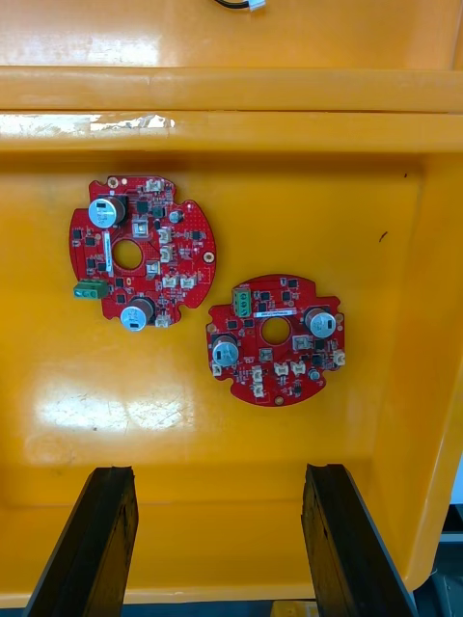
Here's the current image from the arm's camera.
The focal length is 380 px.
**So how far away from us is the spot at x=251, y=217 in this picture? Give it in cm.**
approx. 23.0 centimeters

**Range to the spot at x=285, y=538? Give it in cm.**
approx. 28.5 centimeters

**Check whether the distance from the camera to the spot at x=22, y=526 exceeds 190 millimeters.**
yes

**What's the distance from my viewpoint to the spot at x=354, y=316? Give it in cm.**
approx. 25.6 centimeters

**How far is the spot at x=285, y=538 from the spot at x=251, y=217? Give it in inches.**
approx. 9.4 inches

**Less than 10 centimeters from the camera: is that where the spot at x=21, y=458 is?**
no

